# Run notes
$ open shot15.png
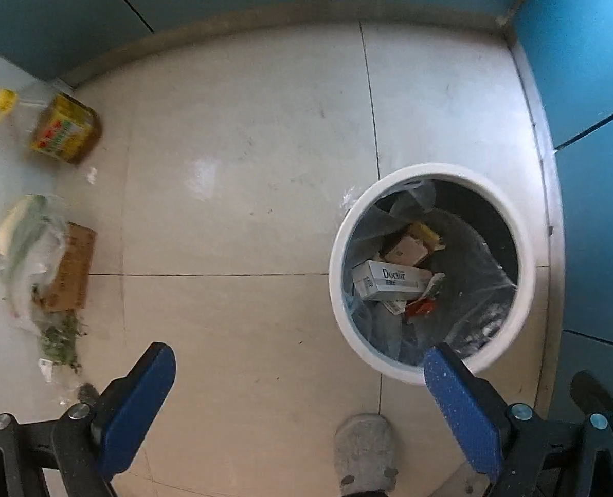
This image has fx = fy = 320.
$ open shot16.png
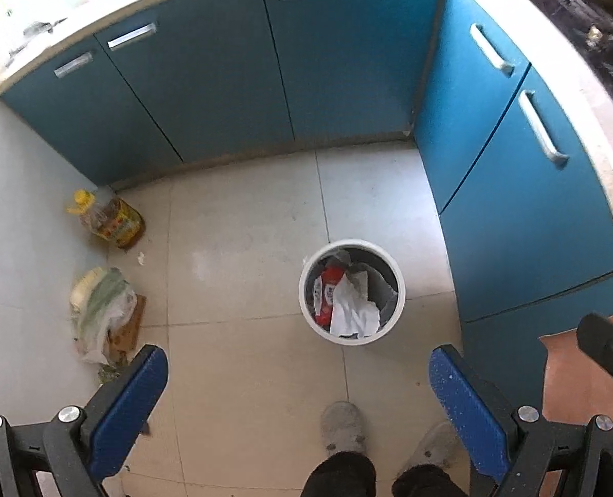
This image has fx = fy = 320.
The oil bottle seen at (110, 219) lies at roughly 907 millimeters from the camera.
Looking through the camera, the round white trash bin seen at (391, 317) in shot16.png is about 695 millimeters away.
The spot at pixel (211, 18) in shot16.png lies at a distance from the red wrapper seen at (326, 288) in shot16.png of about 697 millimeters.
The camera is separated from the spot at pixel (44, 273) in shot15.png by 440 millimeters.
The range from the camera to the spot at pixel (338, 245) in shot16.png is 727 millimeters.
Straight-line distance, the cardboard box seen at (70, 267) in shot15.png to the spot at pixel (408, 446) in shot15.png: 860 millimeters.
